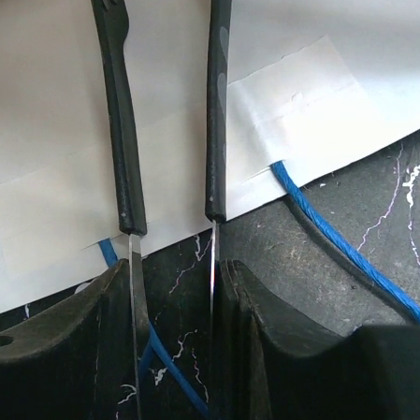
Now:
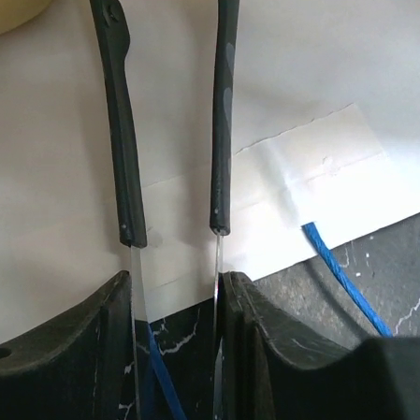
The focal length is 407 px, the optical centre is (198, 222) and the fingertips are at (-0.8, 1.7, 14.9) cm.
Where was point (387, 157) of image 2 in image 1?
[360, 88]
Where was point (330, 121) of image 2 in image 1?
[301, 57]
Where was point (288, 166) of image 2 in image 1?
[256, 107]
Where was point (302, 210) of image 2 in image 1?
[270, 150]
